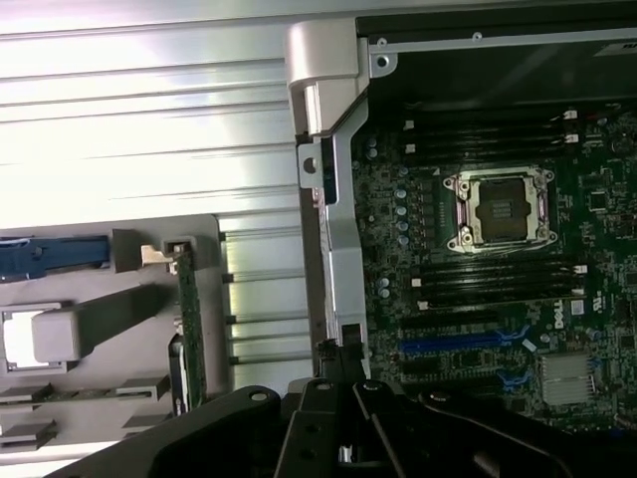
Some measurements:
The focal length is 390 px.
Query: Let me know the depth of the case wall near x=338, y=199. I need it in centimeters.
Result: ~21.7 centimetres
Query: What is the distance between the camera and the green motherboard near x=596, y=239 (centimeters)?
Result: ~35.4 centimetres
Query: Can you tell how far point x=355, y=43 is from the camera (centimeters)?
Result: ~19.8 centimetres
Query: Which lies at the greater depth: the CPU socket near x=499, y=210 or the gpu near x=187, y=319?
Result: The CPU socket
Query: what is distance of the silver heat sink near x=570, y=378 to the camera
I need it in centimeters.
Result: ~35.1 centimetres
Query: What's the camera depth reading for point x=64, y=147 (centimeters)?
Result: ~36.5 centimetres
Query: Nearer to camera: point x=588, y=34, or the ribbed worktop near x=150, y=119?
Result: Point x=588, y=34
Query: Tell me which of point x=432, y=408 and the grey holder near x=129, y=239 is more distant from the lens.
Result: The grey holder near x=129, y=239
